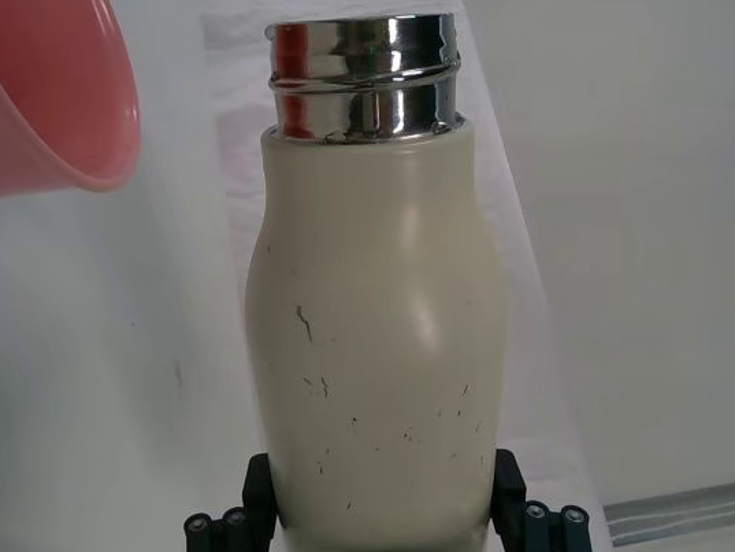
### For my depth test, please say which of pixel (633, 74) and the scuffed thermos @ (377, 355) is the farther object.
Pixel (633, 74).

### Which lies at the greater depth: the cup lid @ (22, 76) or pixel (697, 63)?
Pixel (697, 63).

### What's the depth of pixel (453, 480) in this frame? [cm]
14.2 centimeters.

### Judge whether pixel (671, 484) lies more than 100 centimeters away from the camera. Answer yes or no.
No.

### what is distance of pixel (600, 295) to the camera
[cm]
75.8 centimeters.

### Which object lies further away from the lens, pixel (341, 71) or pixel (650, 360)?
Pixel (650, 360).

